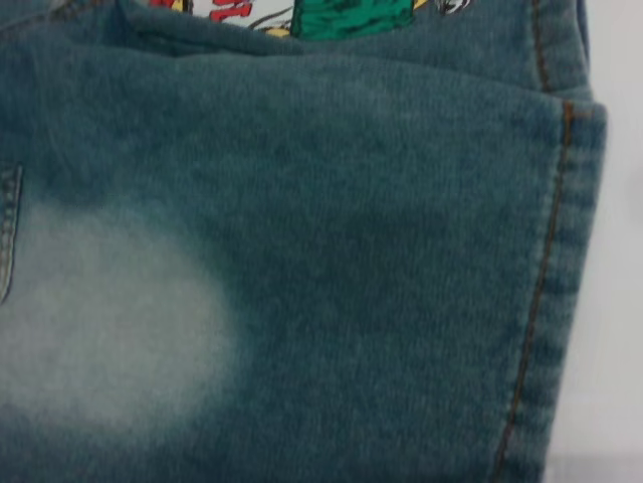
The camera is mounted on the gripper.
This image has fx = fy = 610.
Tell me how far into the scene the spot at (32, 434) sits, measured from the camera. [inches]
10 in.
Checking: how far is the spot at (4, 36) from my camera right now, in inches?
11 in.
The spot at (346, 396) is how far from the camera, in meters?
0.23 m.
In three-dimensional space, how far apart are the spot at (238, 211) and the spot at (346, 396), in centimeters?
9 cm.
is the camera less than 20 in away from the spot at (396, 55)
Yes.
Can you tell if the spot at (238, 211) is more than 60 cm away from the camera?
No.
